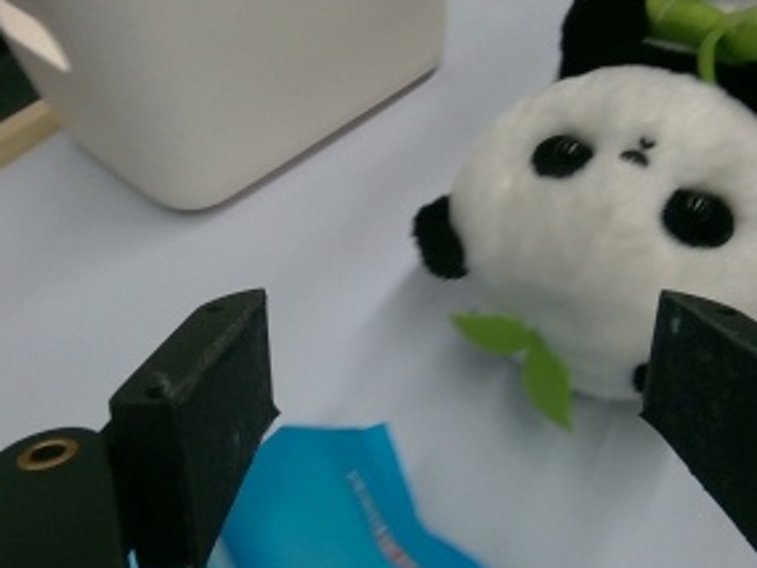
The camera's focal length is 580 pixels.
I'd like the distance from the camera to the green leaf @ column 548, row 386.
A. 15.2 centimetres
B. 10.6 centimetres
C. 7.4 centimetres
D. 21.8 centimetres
D
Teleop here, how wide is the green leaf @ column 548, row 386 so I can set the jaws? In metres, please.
0.016 metres
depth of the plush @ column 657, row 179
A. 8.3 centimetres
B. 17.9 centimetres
B
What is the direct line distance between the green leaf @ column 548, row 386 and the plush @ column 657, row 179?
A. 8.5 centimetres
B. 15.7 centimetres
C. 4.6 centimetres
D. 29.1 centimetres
A
